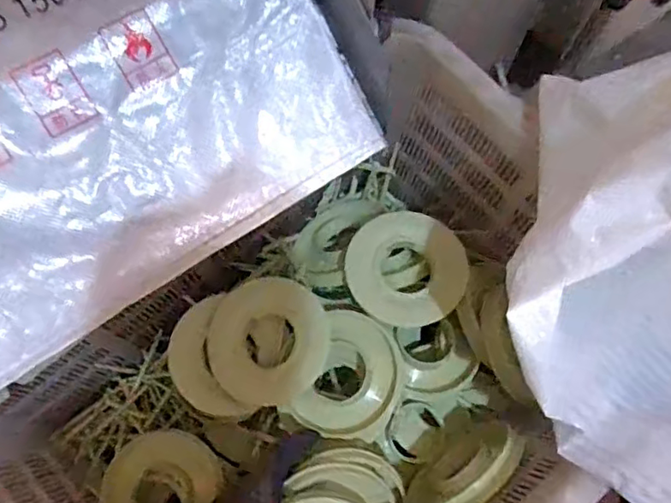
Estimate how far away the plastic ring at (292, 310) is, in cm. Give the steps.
Edges: (267, 277), (267, 406)
Actual size ~ 14.0 cm
Apparent size = 406 - 277 = 129 px
Focal length ~ 570 px
Depth = focal length * actual size / apparent size = 570 * 14.0 / 129 = 61.9 cm
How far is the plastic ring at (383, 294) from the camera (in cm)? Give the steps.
Edges: (343, 269), (469, 269)
Actual size ~ 13.7 cm
Apparent size = 469 - 343 = 126 px
Depth = focal length * actual size / apparent size = 570 * 13.7 / 126 = 62.0 cm
